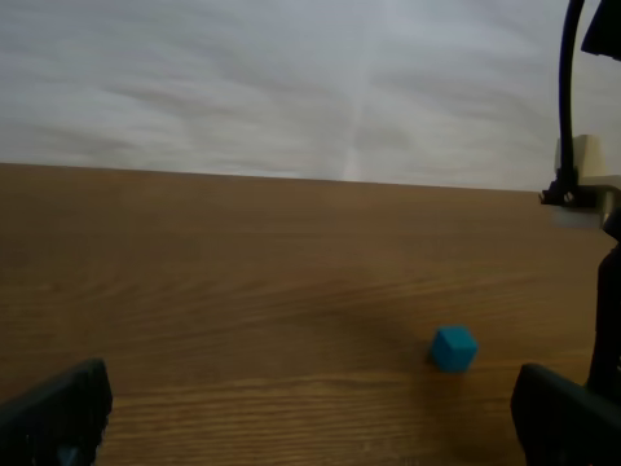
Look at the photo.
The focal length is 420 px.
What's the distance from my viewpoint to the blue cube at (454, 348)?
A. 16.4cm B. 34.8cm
B

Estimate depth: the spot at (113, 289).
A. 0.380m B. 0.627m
A

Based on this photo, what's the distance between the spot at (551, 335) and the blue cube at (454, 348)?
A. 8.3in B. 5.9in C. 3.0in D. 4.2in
B

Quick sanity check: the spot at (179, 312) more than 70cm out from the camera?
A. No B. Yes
A

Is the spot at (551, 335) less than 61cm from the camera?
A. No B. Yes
B

